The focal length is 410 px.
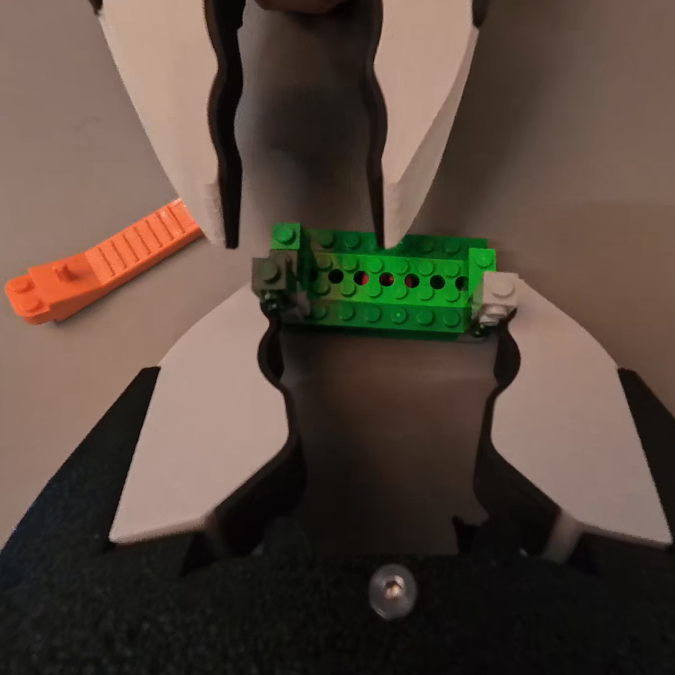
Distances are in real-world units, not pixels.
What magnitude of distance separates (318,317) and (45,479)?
0.331 ft

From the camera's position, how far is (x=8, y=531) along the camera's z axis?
0.471 feet

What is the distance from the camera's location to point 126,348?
15.1 centimetres

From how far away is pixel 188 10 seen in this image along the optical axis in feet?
0.284

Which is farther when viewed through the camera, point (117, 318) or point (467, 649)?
point (117, 318)

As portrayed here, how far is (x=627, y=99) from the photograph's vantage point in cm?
14.4

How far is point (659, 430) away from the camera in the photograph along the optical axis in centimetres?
6.9

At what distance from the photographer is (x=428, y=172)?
0.329ft

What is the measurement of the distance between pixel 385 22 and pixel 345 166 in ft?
0.229

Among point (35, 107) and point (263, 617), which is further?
point (35, 107)

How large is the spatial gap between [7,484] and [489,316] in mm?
156

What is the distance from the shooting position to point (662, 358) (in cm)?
12.6

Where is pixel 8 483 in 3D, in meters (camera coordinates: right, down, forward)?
(-0.100, 0.044, 0.146)

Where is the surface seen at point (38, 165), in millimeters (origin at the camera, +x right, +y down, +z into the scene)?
(-112, -68, 169)

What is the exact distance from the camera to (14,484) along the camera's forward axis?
0.146 m

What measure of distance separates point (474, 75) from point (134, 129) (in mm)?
139
